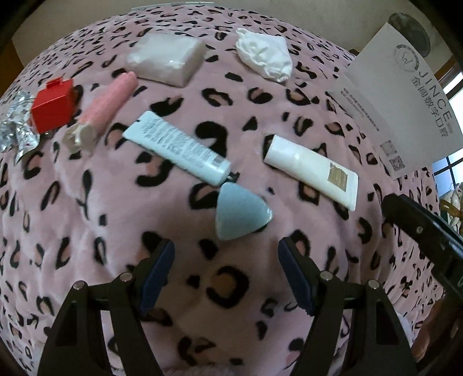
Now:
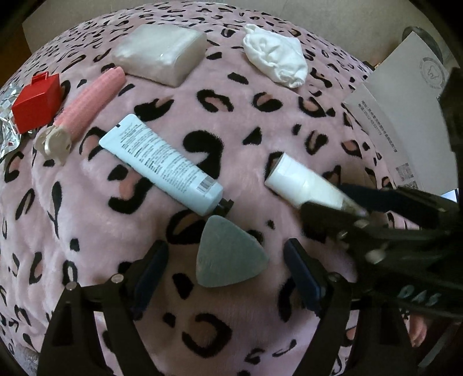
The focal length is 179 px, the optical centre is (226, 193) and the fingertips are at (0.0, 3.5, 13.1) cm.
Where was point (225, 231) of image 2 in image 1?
[237, 193]
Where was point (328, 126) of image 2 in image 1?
[313, 112]
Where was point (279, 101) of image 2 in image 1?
[270, 94]
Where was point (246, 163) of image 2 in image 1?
[247, 144]
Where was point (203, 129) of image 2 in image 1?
[210, 120]
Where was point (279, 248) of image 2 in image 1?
[280, 208]
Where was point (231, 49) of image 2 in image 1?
[226, 51]
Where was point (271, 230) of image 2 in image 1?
[272, 195]
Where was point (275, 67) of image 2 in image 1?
[264, 65]
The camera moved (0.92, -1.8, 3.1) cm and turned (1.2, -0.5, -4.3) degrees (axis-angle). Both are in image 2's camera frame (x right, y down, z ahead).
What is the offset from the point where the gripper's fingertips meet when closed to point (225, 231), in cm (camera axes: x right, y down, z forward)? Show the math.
Match in image 1: (237, 193)
Lens distortion: small
With the camera's turn undone = (237, 193) rotated by (-1.2, 0.5, 4.3) degrees = (238, 198)
Disparity in y = 198 - 231 = -33 px
Pixels from centre = 198 - 193 = 5 px
Depth = (focal length × move down - pixels from centre × move ahead) / disparity = (179 × (-1.8) - 5 × 3.1) / (-33) = (-322.2 - 15.5) / (-33) = -337.7 / (-33) = 10.2 cm
Right of the camera = (x - centre x) × depth / focal length = (225 - 226) × 10.2 / 179 = -0.1 cm
Down from the camera = (y - centre y) × depth / focal length = (231 - 193) × 10.2 / 179 = 2.2 cm
From the fingertips = (right, down, depth) - fingertips = (-0.1, 2.2, 10.2) - (0.0, 3.5, 13.1) = (-0.1, -1.3, -2.9) cm
Between the fingers? no
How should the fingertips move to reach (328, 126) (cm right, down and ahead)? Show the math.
Match in image 1: (313, 112)
Lens distortion: too large to triangulate
Depth ≈ 15.7 cm
Right of the camera ≈ 10.7 cm
Down from the camera ≈ -7.1 cm
From the fingertips = (right, down, depth) - fingertips = (10.7, -7.1, 15.7) - (0.0, 3.5, 13.1) = (10.7, -10.6, 2.6) cm
Between the fingers? no
